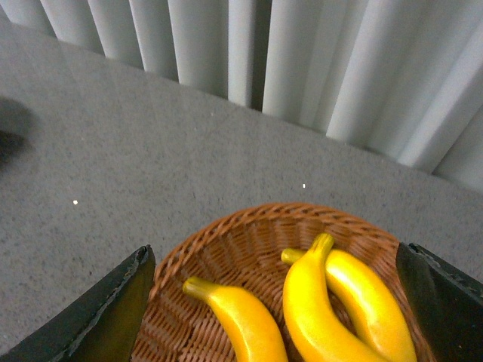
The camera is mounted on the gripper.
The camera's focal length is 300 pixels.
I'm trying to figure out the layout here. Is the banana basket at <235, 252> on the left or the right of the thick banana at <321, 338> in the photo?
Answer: Left.
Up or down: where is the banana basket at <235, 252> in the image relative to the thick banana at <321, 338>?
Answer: Up.
